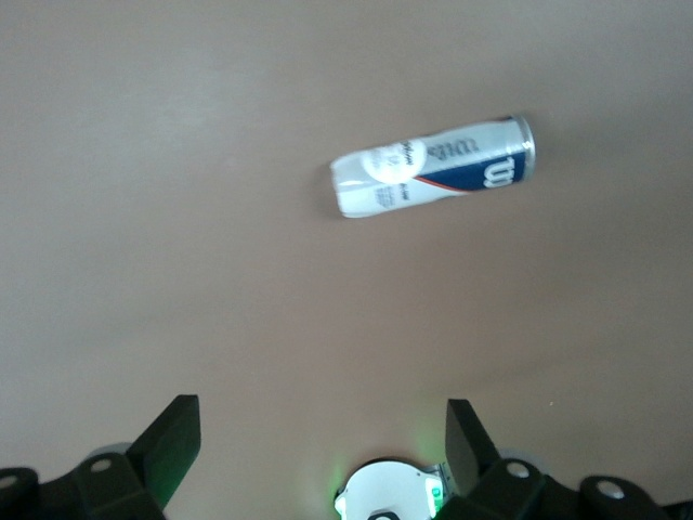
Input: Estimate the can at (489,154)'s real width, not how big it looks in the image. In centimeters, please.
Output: 7.0
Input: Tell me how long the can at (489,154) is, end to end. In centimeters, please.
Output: 21.7
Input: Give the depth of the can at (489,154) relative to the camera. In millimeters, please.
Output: 445
